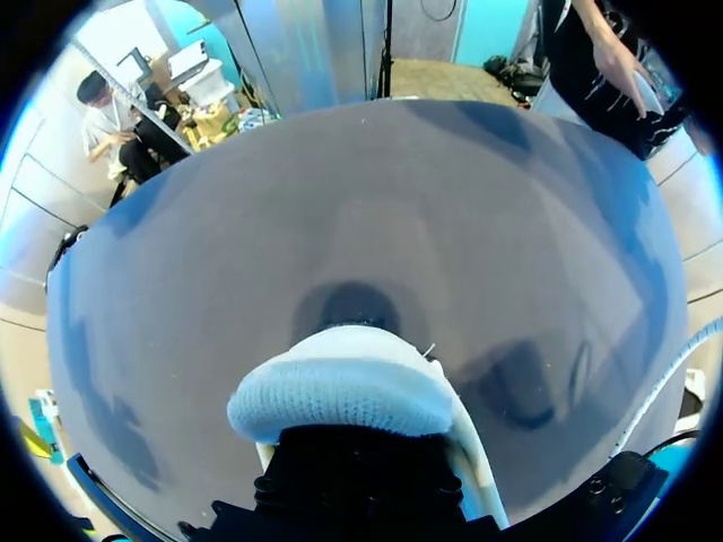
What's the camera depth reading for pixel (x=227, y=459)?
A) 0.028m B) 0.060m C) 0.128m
C
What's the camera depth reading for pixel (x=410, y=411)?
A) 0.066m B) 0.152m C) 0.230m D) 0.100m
A
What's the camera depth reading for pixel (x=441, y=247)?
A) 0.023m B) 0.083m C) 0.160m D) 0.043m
C
